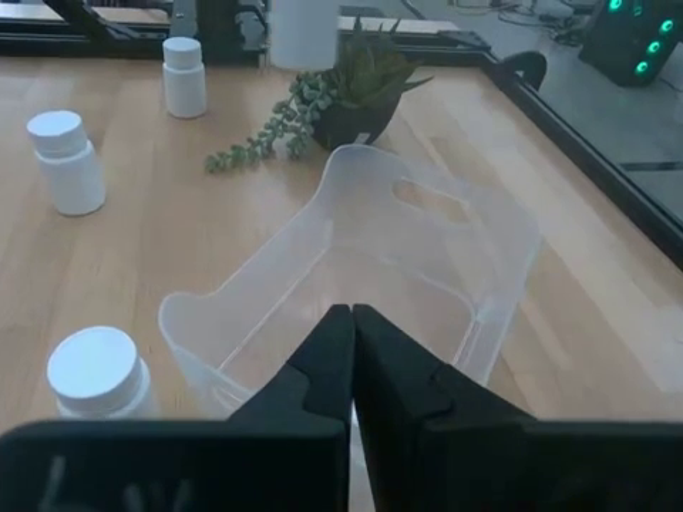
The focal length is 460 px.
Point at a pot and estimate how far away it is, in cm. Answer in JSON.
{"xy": [346, 125], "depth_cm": 42.1}
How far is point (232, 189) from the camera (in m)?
0.404
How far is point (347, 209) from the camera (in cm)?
36.0
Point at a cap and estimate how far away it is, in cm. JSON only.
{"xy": [93, 361], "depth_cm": 19.6}
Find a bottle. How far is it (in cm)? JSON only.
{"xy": [64, 150], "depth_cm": 32.6}
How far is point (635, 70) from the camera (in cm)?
298.5
